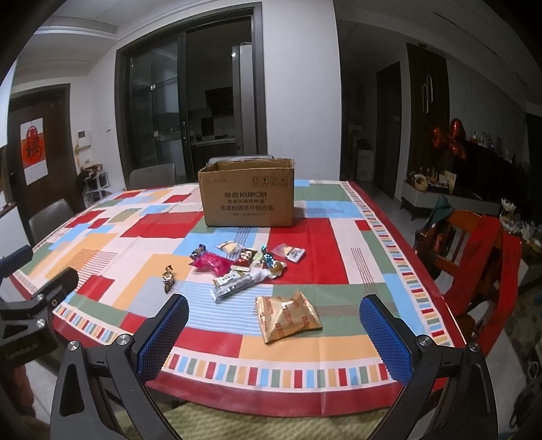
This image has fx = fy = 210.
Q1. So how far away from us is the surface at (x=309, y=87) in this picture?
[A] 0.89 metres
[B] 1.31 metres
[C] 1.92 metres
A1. [B] 1.31 metres

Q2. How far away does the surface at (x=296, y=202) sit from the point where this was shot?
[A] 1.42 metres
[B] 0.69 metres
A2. [B] 0.69 metres

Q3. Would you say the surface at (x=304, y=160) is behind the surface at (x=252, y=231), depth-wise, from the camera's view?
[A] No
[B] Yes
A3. [B] Yes

